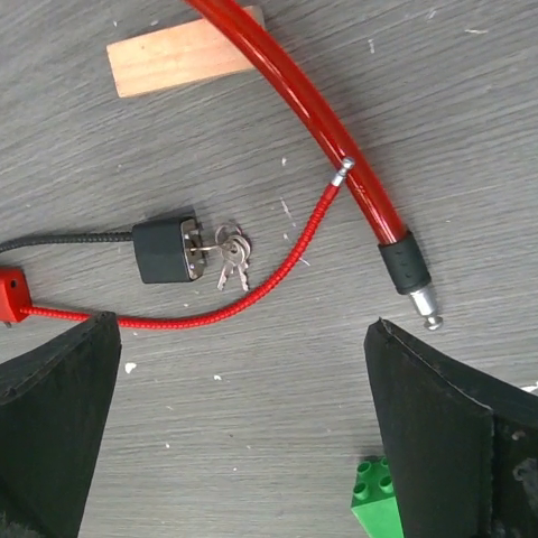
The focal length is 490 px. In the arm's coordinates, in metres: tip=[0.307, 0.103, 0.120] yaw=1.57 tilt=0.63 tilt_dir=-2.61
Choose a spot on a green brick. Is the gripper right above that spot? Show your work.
Green brick: pixel (372, 493)
Spot straight below the gripper: (320, 236)
Gap right in the image ≈ 0.040 m
Gap up in the image ≈ -0.134 m
Image right, in the arm's axes = (cos(yaw), sin(yaw)) = (cos(1.57), sin(1.57)) = (0.001, 1.000)
Image up, in the arm's axes = (-sin(yaw), cos(yaw)) = (-1.000, 0.001)
Move = gap right * image right + gap up * image up = 0.040 * (0.001, 1.000) + (-0.134) * (-1.000, 0.001) = (0.134, 0.040) m
New position = tip + move = (0.307, 0.103) + (0.134, 0.040) = (0.441, 0.143) m
Distance to move = sqrt(0.134^2 + 0.040^2) = 0.140 m
Lined up (within 0.02 m)? 0.140 >= 0.02, so no
